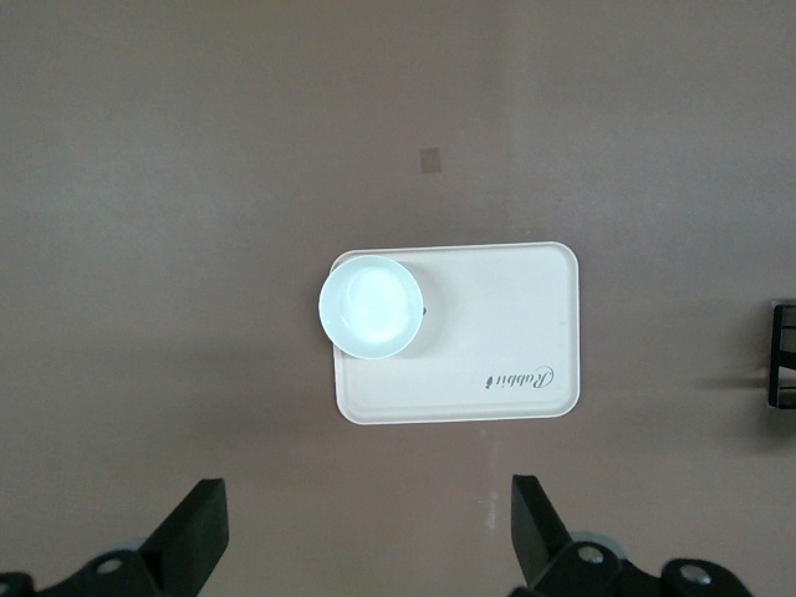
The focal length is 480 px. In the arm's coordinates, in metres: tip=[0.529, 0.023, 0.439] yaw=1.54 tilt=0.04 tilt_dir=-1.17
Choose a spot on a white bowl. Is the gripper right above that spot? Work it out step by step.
White bowl: pixel (371, 297)
Going straight down, the gripper lands at: (405, 319)
Error right in the image ≈ -0.041 m
Error up in the image ≈ 0.027 m
Image right, in the arm's axes = (cos(yaw), sin(yaw)) = (cos(1.54), sin(1.54)) = (0.031, 1.000)
Image up, in the arm's axes = (-sin(yaw), cos(yaw)) = (-1.000, 0.031)
Move = error right · image right + error up · image up = -0.041 · (0.031, 1.000) + 0.027 · (-1.000, 0.031) = (-0.028, -0.040) m
New position = tip + move = (0.529, 0.023) + (-0.028, -0.040) = (0.501, -0.017) m
Distance to move = √((-0.028)² + (-0.040)²) = 0.049 m
Lined up (within 0.02 m)? 0.049 ≥ 0.02, so no
